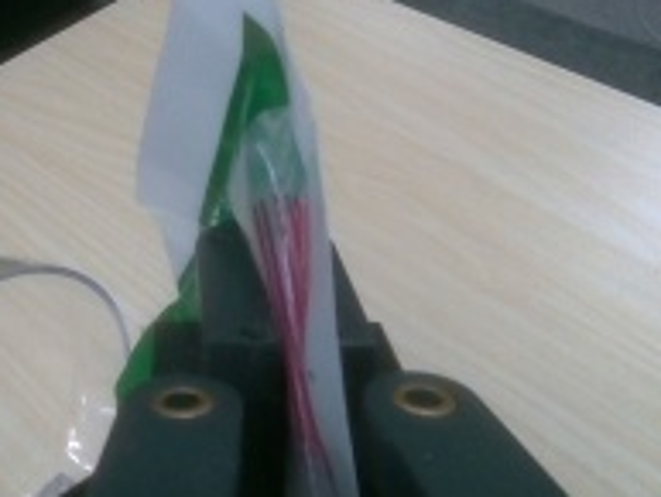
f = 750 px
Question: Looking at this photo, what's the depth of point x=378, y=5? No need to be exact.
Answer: The depth is 0.55 m.

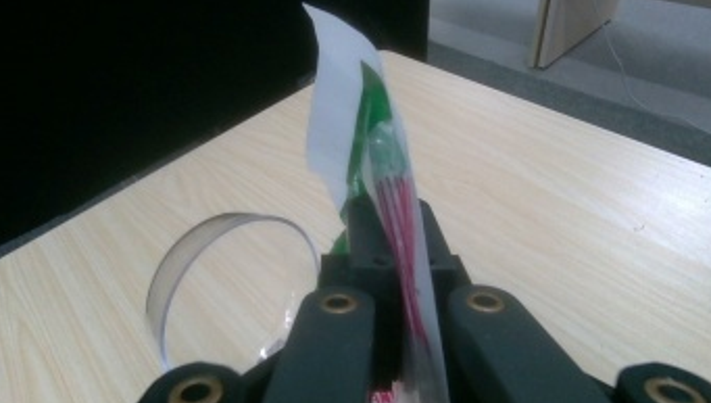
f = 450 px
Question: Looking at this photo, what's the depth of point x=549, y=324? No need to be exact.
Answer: The depth is 0.33 m.

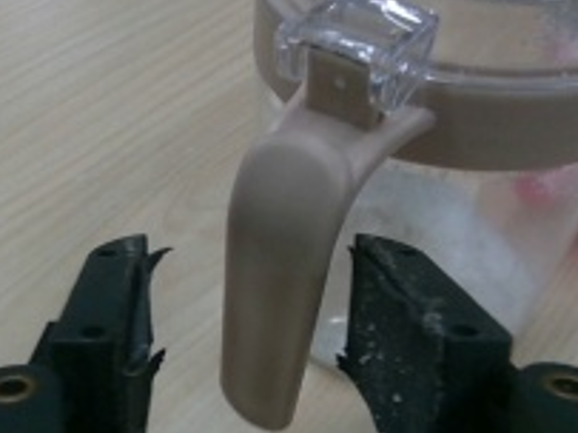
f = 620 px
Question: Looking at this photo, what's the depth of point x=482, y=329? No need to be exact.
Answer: The depth is 0.08 m.

